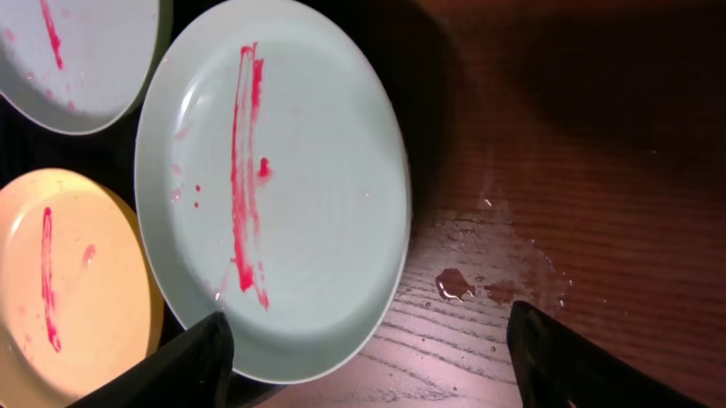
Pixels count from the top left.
What depth would a depth sensor at the camera report for pixel (182, 298)? A rough figure will do. Answer: approximately 9 inches
Say the depth of pixel (205, 40). A rough figure will do. Answer: approximately 7 inches
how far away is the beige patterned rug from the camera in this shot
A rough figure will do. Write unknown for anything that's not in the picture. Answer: unknown
Give the pixel coordinates of a yellow plate. Write unknown for anything that's not in the picture. Answer: (68, 285)
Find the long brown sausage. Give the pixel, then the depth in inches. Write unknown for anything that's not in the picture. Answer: unknown
